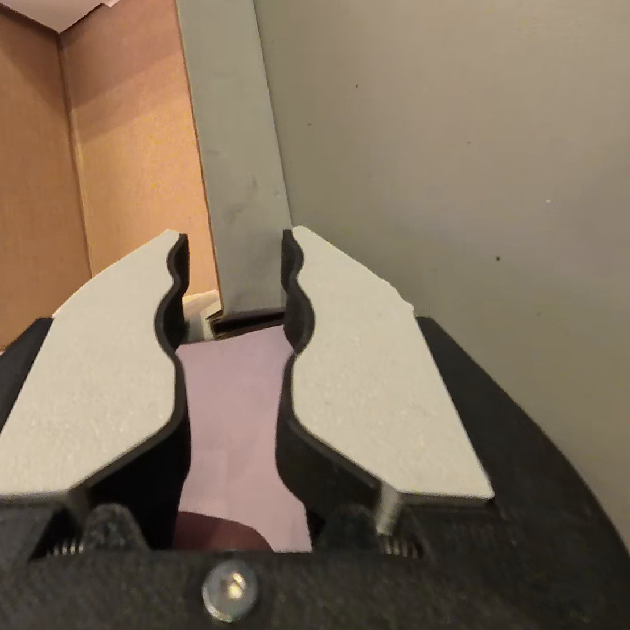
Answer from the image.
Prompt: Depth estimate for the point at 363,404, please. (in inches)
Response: 3.1 in

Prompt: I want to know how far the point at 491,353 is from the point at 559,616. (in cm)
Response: 8.0 cm

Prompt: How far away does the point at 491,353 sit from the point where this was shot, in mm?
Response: 134 mm

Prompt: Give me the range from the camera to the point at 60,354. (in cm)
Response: 7.8 cm

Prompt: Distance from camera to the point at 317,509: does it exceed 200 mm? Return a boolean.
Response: False

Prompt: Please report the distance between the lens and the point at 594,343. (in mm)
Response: 125 mm

